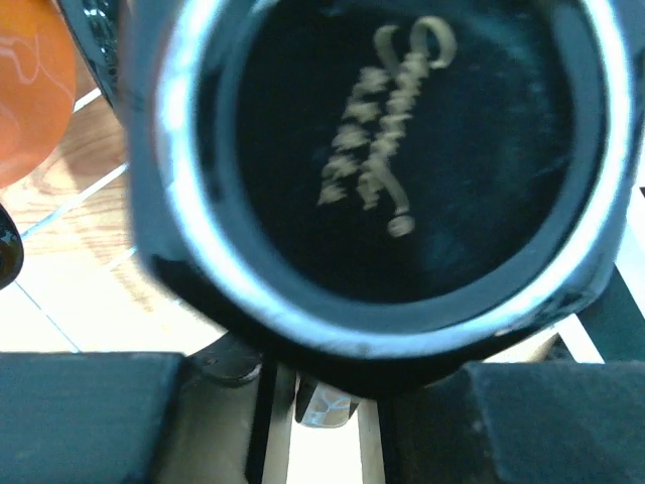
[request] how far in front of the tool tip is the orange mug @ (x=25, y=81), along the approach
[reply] Roughly 0.027m
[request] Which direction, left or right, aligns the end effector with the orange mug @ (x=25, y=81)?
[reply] Left
